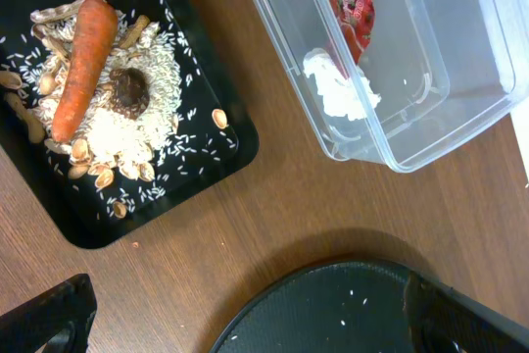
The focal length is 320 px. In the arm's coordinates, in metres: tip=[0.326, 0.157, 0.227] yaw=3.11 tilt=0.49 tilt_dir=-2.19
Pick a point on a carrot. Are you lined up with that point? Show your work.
Carrot: at (97, 19)
Going straight down, the gripper lands at: (186, 199)
Error right in the picture ≈ -0.074 m
Error up in the picture ≈ 0.152 m
Picture right, in the arm's axes = (cos(yaw), sin(yaw)) = (cos(3.11), sin(3.11)) = (-1.000, 0.032)
Picture up, in the arm's axes = (-sin(yaw), cos(yaw)) = (-0.032, -1.000)
Move = error right × picture right + error up × picture up = -0.074 × (-1.000, 0.032) + 0.152 × (-0.032, -1.000) = (0.069, -0.154) m
New position = tip + move = (0.326, 0.157) + (0.069, -0.154) = (0.395, 0.003) m
Length of the move = √(0.069² + (-0.154)²) = 0.169 m
Lined up (within 0.02 m)? 0.169 ≥ 0.02, so no
